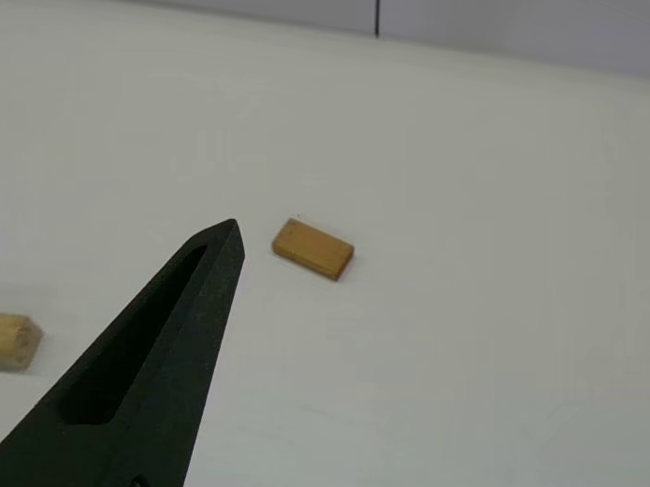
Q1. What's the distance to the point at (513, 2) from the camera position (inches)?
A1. 21.5 inches

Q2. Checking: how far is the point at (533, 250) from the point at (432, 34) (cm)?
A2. 25.3 centimetres

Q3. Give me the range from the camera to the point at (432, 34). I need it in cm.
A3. 59.9 centimetres

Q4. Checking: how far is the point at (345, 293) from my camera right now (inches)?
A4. 18.6 inches

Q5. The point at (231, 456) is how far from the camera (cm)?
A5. 41.4 centimetres

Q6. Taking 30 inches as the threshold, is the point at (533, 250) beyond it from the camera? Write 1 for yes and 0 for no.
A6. 0

